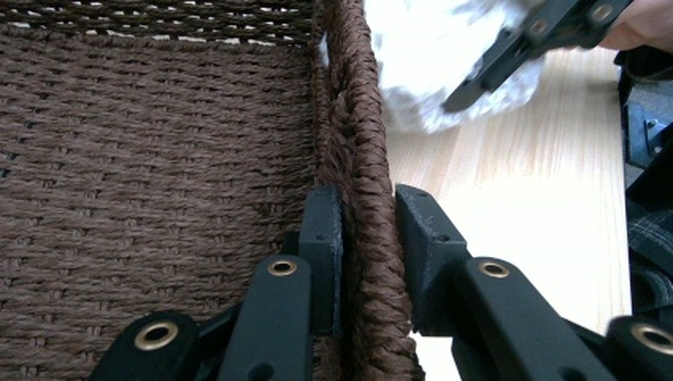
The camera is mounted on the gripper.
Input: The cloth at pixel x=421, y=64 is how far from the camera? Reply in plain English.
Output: Roughly 154 mm from the viewpoint.
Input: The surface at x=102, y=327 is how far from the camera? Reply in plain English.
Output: Roughly 168 mm from the viewpoint.
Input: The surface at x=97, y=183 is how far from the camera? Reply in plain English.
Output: Roughly 206 mm from the viewpoint.
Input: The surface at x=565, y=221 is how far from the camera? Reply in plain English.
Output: Roughly 229 mm from the viewpoint.
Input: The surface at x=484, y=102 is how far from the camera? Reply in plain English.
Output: Roughly 166 mm from the viewpoint.
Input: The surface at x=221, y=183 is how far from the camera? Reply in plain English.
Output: Roughly 213 mm from the viewpoint.
